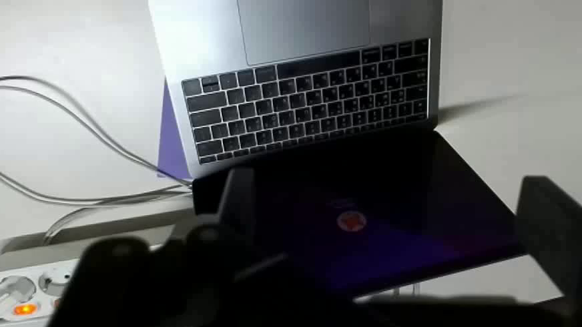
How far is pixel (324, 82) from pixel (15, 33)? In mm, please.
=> I get 307 mm.
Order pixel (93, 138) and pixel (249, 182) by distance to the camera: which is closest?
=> Pixel (249, 182) is nearer the lens.
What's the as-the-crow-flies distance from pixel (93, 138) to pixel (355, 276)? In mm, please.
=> It's about 308 mm.
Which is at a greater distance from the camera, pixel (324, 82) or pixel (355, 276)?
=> Pixel (324, 82), it's more distant.
